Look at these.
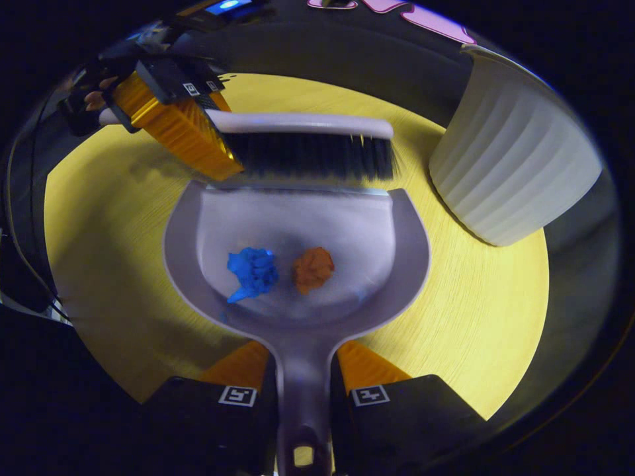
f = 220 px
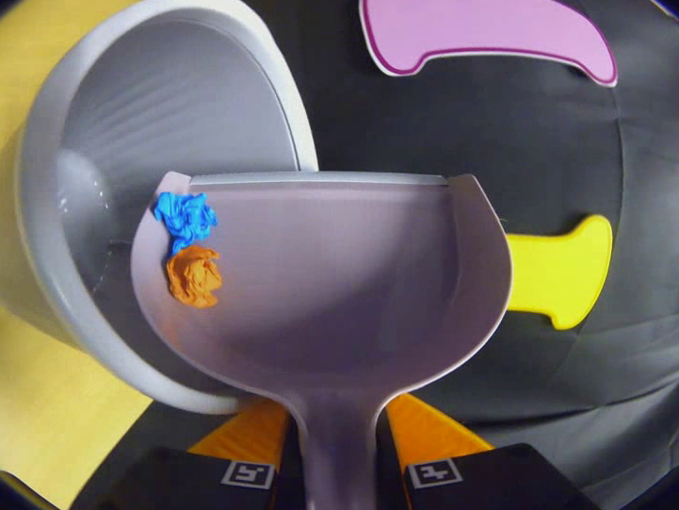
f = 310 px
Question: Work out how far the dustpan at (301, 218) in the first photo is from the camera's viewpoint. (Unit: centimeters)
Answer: About 18.5 centimeters

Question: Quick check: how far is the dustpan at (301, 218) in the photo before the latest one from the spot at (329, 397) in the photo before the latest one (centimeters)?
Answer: About 15.5 centimeters

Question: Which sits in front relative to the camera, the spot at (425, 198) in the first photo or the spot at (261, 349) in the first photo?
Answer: The spot at (261, 349) in the first photo

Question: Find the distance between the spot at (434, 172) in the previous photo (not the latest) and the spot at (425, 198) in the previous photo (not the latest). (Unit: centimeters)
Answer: About 4.5 centimeters

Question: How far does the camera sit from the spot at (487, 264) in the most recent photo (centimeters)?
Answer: About 15.1 centimeters

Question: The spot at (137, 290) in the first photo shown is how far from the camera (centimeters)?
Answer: About 14.3 centimeters

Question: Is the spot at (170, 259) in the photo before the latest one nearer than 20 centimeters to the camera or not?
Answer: Yes

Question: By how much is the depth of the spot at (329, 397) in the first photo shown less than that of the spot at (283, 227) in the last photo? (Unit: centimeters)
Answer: 10.7 centimeters

